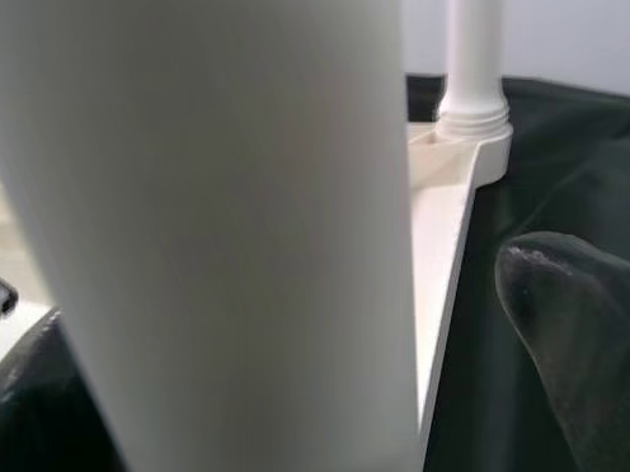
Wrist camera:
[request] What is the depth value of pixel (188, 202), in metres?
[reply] 0.045
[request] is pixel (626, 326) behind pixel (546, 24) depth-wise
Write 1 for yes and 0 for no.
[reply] 0
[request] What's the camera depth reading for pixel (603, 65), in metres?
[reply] 0.486
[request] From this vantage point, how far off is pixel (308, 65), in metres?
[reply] 0.044
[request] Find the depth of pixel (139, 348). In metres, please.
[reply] 0.054
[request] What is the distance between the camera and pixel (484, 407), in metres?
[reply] 0.185
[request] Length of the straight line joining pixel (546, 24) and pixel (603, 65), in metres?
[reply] 0.069
